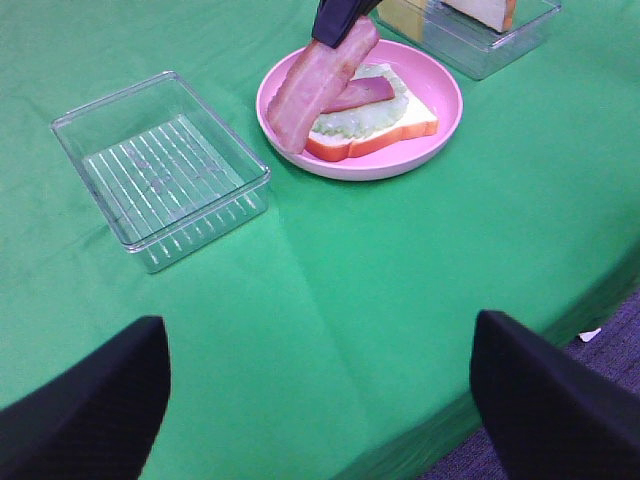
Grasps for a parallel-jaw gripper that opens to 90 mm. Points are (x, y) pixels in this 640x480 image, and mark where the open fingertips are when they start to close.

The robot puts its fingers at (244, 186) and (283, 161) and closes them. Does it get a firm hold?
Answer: No

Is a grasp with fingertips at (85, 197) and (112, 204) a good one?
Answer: No

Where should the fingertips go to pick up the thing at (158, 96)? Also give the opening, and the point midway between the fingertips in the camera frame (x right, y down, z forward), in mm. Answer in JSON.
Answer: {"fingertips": [[83, 208], [114, 193]], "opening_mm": 29, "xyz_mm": [-199, -16, 451]}

